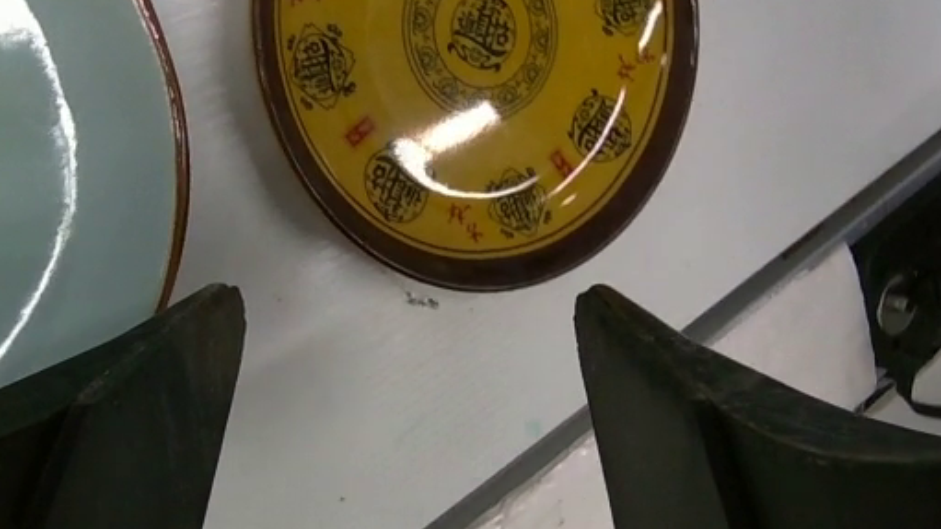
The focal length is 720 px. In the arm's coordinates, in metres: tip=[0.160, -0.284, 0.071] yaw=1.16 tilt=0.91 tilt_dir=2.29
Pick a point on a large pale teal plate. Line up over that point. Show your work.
Large pale teal plate: at (17, 142)
Going straight down, the gripper lands at: (309, 260)
Gap right in the image ≈ -0.070 m
Gap up in the image ≈ 0.034 m
Image right, in the arm's axes = (cos(yaw), sin(yaw)) = (cos(1.16), sin(1.16)) = (0.399, 0.917)
Image up, in the arm's axes = (-sin(yaw), cos(yaw)) = (-0.917, 0.399)
Move = gap right × image right + gap up × image up = -0.070 × (0.399, 0.917) + 0.034 × (-0.917, 0.399) = (-0.059, -0.051) m
New position = tip + move = (0.160, -0.284) + (-0.059, -0.051) = (0.101, -0.335) m
Distance to move = √((-0.059)² + (-0.051)²) = 0.078 m
Lined up before moving (within 0.02 m)? 0.078 ≥ 0.02, so no
